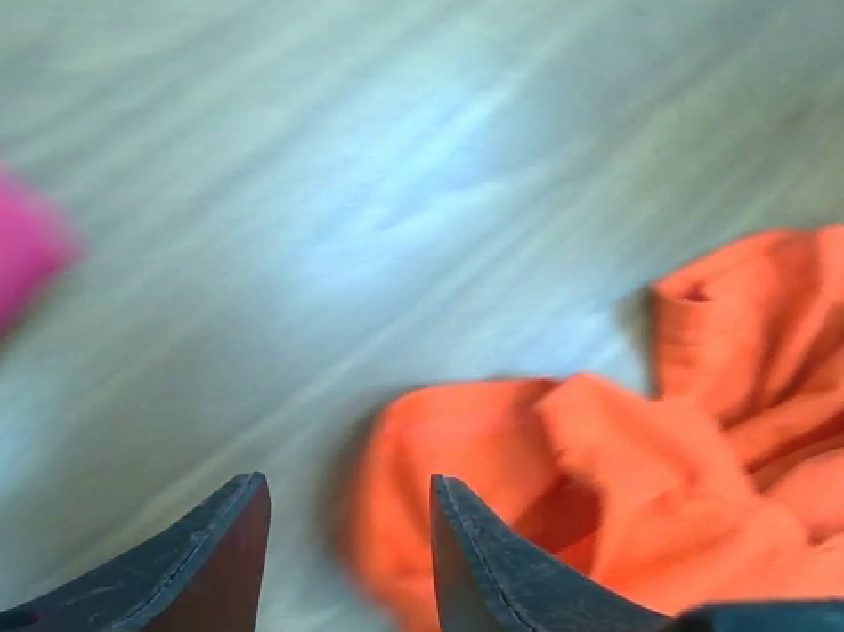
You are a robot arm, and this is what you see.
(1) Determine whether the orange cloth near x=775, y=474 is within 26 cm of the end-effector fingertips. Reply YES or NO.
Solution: YES
